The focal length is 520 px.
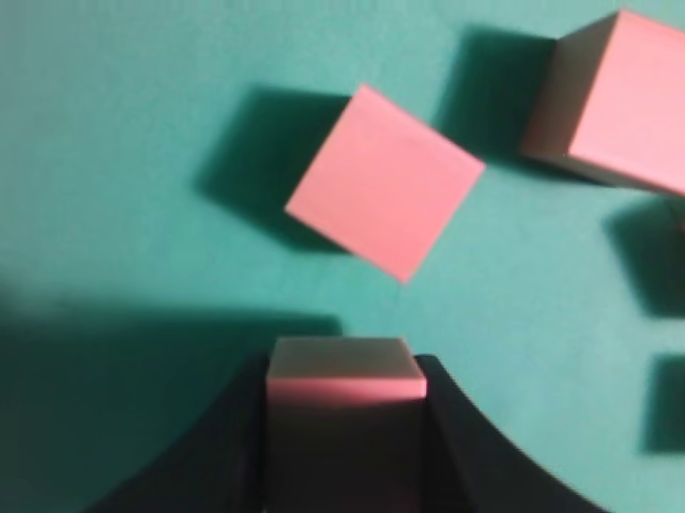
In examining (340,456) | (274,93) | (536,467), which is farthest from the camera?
(274,93)

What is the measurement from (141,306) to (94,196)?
31 mm

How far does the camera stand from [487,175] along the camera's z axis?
140 millimetres

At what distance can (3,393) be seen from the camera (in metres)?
0.143

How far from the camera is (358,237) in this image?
0.364 ft

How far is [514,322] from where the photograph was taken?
0.480ft

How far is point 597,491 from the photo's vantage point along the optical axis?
154mm

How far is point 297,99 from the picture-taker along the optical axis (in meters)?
0.135

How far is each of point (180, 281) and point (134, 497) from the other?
7.8cm

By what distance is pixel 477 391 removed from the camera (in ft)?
0.489

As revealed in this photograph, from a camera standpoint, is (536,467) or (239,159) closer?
(536,467)

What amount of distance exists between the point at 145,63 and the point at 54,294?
0.212 ft

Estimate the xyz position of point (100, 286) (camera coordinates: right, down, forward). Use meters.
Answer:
(-0.064, 0.013, 0.139)

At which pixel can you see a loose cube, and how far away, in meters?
(386, 181), 0.110 meters

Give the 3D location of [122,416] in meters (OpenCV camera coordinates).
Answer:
(-0.061, 0.049, 0.145)

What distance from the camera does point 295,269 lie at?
0.464 feet

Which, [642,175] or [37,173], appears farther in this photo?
[37,173]

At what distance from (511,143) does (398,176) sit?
4.5 centimetres
